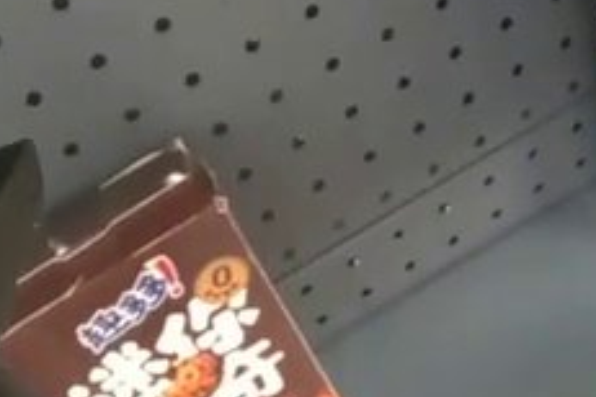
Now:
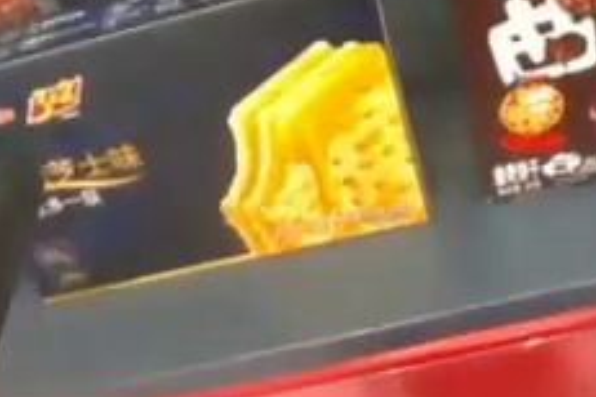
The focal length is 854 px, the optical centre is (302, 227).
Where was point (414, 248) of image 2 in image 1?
out of view
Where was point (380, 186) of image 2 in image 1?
out of view
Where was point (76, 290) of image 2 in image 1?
out of view
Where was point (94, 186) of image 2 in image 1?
out of view
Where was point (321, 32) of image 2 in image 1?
out of view
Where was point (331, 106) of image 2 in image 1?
out of view
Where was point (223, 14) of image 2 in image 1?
out of view
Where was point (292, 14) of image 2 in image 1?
out of view
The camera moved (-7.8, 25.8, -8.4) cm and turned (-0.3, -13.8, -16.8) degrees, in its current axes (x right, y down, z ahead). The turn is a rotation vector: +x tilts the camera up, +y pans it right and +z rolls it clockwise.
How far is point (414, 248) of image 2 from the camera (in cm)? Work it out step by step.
Match in image 1: out of view, so can't triangulate
Estimated depth ≈ 31.1 cm
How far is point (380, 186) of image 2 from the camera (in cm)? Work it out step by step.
Match in image 1: out of view, so can't triangulate
Estimated depth ≈ 30.8 cm
